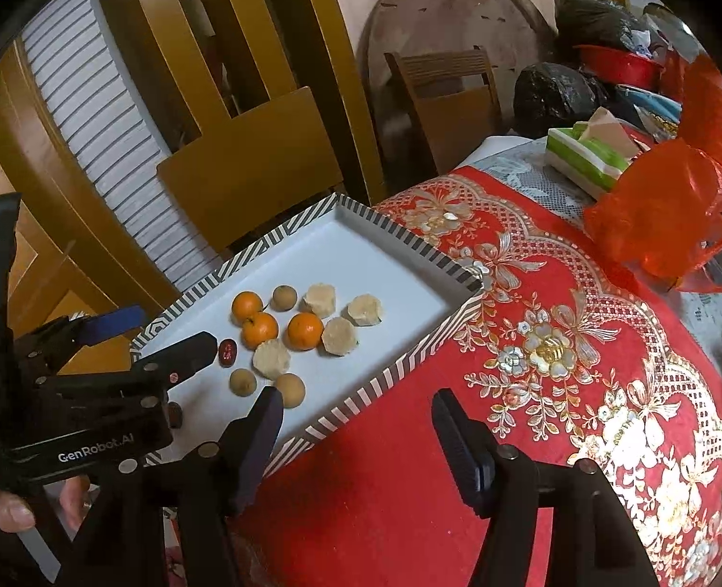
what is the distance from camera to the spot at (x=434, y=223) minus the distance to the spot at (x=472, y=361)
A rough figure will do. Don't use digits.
Eleven centimetres.
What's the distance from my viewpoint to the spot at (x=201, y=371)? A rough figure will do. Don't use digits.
Twenty-seven centimetres.
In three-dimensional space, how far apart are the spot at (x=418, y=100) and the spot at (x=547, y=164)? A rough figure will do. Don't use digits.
Forty centimetres.
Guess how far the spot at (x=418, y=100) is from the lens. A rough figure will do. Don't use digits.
Sixty-three centimetres.
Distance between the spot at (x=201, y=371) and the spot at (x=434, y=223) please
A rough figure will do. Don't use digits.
Thirty-one centimetres.
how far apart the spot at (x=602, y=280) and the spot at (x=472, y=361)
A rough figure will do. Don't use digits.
Eighteen centimetres.
